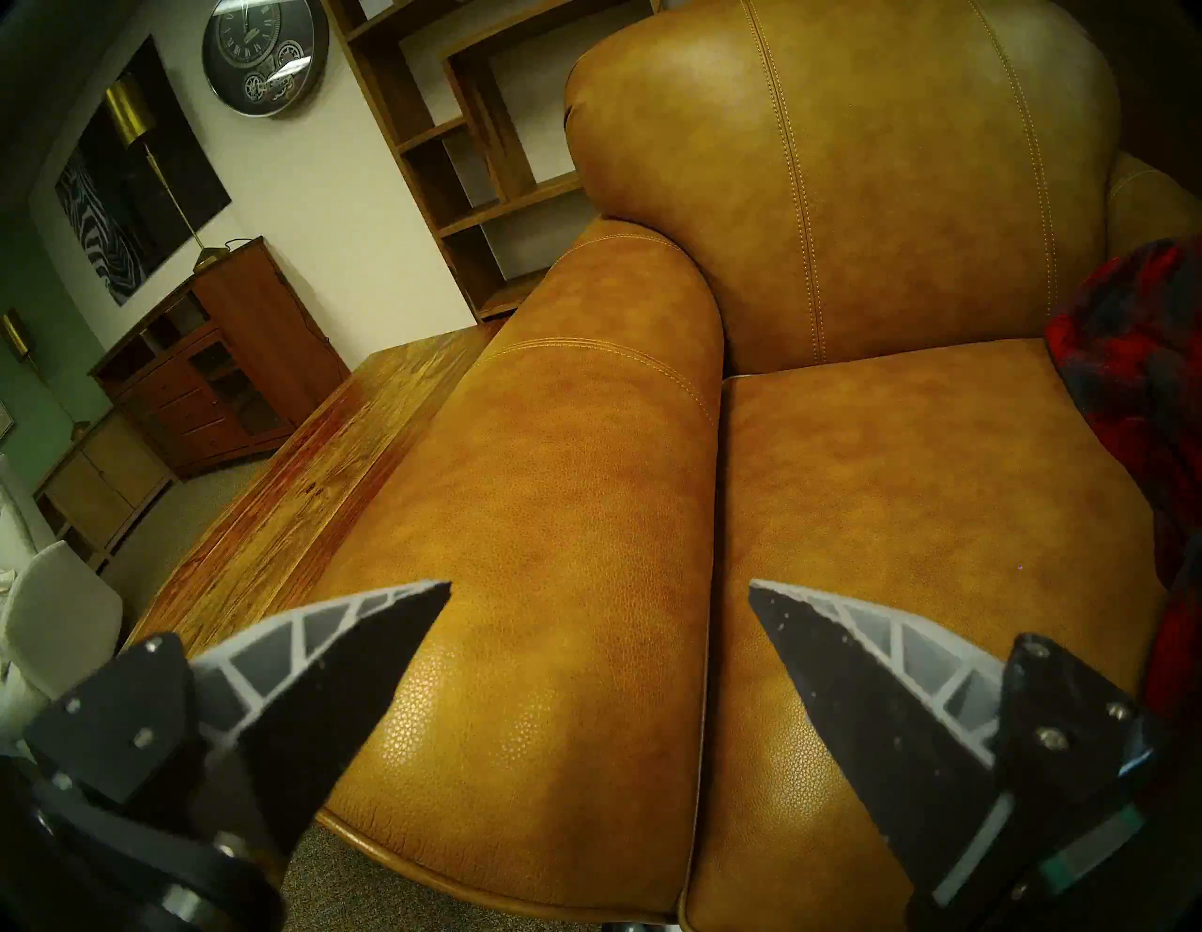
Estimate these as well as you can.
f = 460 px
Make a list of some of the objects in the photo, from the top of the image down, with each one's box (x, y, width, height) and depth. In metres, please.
- brown leather armchair: [314, 0, 888, 932]; 0.535 m
- wooden shelf unit: [323, 0, 338, 321]; 1.167 m
- brown wooden cabinet: [91, 237, 258, 239]; 1.846 m
- wooden side table: [126, 320, 377, 336]; 0.665 m

